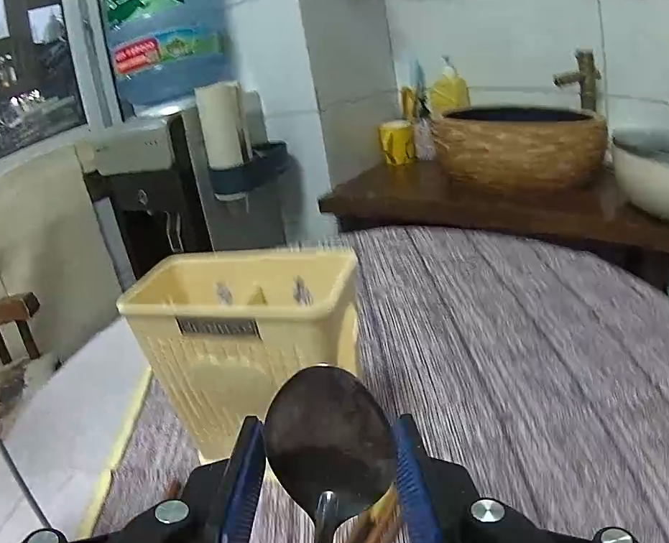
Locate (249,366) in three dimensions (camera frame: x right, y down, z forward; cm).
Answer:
(-4.8, 5.3, 24.1)

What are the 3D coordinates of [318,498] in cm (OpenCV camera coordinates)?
(-0.4, 6.3, 11.1)

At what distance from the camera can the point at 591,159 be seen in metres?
0.71

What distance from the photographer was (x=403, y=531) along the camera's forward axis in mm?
245

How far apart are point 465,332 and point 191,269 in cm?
27.1

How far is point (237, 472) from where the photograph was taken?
0.09 meters

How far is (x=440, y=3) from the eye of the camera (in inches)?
39.59

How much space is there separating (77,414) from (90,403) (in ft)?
0.07

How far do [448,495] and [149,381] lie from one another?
418 mm

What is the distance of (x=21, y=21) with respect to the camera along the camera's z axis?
2.578 ft

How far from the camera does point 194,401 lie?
10.90 inches

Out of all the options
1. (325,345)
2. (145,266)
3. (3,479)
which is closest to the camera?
(325,345)

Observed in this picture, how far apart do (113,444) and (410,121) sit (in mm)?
1035

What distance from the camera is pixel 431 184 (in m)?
0.91

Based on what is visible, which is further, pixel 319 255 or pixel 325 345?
pixel 319 255

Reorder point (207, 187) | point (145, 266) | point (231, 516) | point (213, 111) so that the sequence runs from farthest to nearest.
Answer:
point (145, 266) → point (207, 187) → point (213, 111) → point (231, 516)

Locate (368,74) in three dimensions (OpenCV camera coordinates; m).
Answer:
(0.089, -0.511, 1.062)

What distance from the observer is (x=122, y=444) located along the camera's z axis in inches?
13.62

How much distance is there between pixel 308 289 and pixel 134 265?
928mm

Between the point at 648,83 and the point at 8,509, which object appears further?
the point at 648,83

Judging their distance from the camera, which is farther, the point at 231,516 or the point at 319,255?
the point at 319,255

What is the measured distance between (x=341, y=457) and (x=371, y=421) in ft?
0.04

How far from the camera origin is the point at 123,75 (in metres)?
0.82
